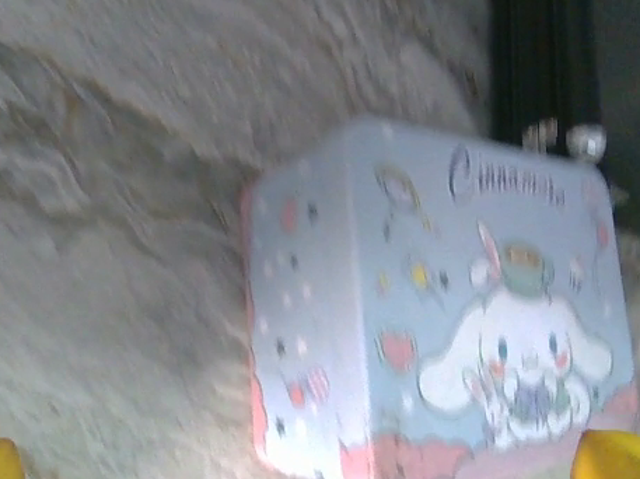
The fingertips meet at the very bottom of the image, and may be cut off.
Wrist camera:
1. Side offset from my fingertips to the pastel tin at (439,313)?
[A] right 5.1 centimetres
[B] left 5.1 centimetres
[A]
2. Estimate how much forward motion is left before the fingertips come level with the pastel tin at (439,313).
[A] 37.1 centimetres
[B] 19.0 centimetres
[C] 72.4 centimetres
[D] 9.8 centimetres
[D]
